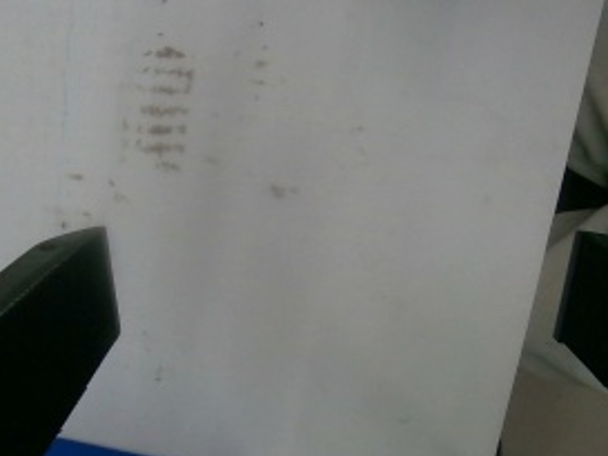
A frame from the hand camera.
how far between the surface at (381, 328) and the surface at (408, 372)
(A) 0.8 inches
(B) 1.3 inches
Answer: B
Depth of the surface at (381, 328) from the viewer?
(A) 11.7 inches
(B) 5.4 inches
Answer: A
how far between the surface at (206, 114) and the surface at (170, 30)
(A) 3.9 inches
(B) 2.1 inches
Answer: B
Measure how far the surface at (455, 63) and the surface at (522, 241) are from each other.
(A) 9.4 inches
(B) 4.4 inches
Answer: B
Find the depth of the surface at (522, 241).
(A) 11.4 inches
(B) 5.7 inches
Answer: A
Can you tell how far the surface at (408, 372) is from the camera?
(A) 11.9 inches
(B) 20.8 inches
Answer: A
